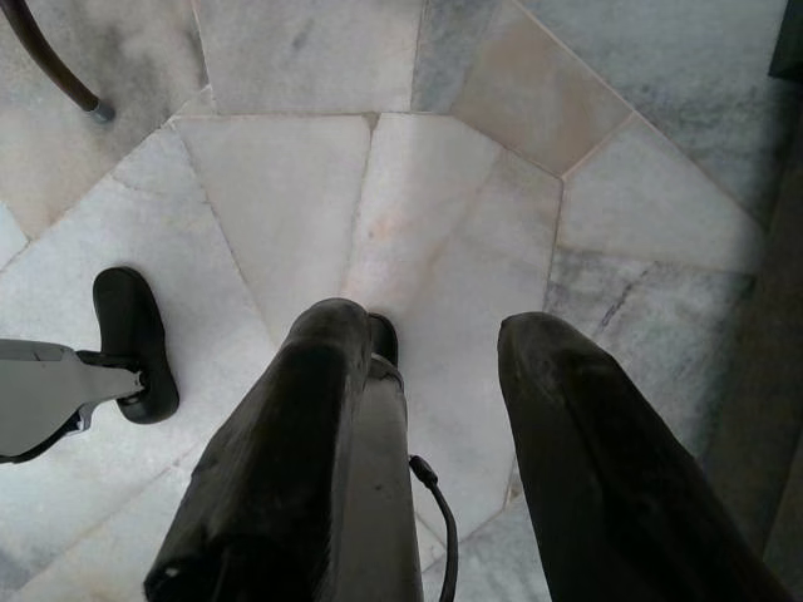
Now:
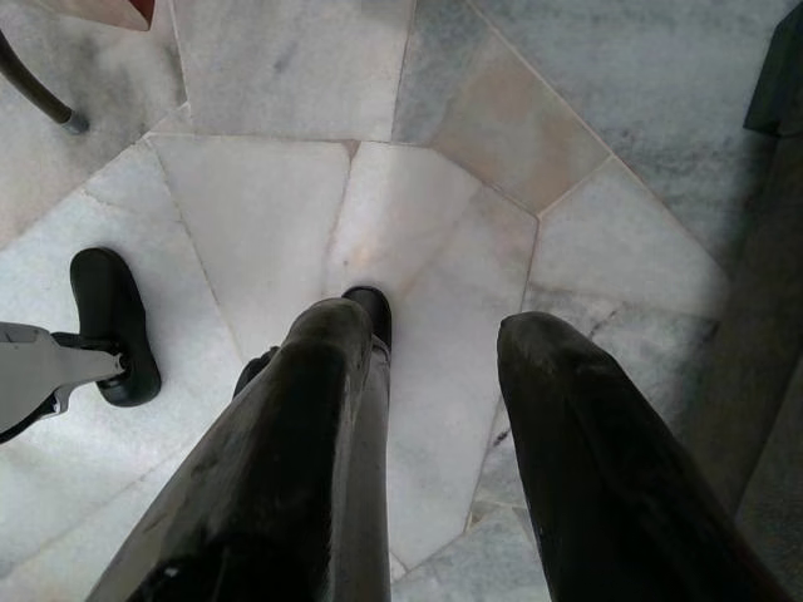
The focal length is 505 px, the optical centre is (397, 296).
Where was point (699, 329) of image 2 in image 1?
[735, 285]
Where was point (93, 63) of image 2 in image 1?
[118, 52]
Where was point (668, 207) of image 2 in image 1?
[695, 161]
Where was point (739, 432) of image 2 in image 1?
[790, 374]
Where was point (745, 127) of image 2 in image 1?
[771, 75]
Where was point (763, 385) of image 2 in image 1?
out of view
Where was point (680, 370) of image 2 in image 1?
[718, 329]
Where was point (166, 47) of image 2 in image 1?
[187, 31]
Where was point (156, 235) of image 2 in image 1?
[183, 217]
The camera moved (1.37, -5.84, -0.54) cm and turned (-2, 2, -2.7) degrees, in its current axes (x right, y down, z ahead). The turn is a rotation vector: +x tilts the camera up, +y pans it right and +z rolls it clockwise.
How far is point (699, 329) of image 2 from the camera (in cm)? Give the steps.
Same point in image 1: (735, 285)
Lens distortion: small
With the camera's turn undone = (735, 285) rotated by (2, -2, 2.7) degrees = (711, 283)
Disparity in y = 283 − 329 = -46 px
Pixels from centre = 283 − 296 = -13 px
Depth = (focal length × move down − pixels from centre × move ahead) ÷ disparity = (505 × (-5.84) − (-13) × (-0.54)) ÷ (-46) = (-2949.2 − 7.02) ÷ (-46) = -2956.22 ÷ (-46) = 64.3 cm
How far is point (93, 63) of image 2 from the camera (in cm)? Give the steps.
Same point in image 1: (118, 52)
Lens distortion: small
With the camera's turn undone = (118, 52) rotated by (2, -2, 2.7) degrees = (102, 11)
Disparity in y = 11 − 63 = -52 px
Pixels from centre = 11 − 296 = -285 px
Depth = (focal length × move down − pixels from centre × move ahead) ÷ disparity = (505 × (-5.84) − (-285) × (-0.54)) ÷ (-52) = (-2949.2 − 153.9) ÷ (-52) = -3103.1 ÷ (-52) = 59.7 cm
